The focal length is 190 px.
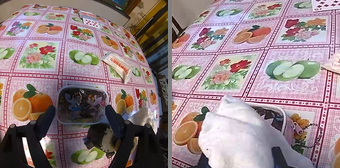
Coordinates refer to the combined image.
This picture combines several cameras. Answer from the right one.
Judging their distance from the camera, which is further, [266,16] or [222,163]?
[266,16]

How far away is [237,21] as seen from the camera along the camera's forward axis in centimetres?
50.2

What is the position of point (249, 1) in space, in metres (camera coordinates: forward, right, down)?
(0.584, -0.016, -0.275)

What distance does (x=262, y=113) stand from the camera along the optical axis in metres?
0.214

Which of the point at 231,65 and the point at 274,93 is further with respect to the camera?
the point at 231,65

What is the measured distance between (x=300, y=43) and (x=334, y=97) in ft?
0.457

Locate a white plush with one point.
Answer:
[244,146]

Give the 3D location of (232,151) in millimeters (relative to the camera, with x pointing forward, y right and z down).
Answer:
(100, -13, 37)

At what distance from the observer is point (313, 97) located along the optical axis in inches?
9.65

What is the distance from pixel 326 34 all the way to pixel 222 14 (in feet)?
1.138

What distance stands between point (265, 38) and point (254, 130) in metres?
0.304

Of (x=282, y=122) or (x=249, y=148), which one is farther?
(x=282, y=122)

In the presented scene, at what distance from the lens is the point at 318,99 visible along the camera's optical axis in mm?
240

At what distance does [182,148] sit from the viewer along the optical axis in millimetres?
261

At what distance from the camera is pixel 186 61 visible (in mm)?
442

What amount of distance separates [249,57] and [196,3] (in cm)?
148.8

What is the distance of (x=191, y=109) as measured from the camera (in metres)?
0.318

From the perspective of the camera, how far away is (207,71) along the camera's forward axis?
382 mm
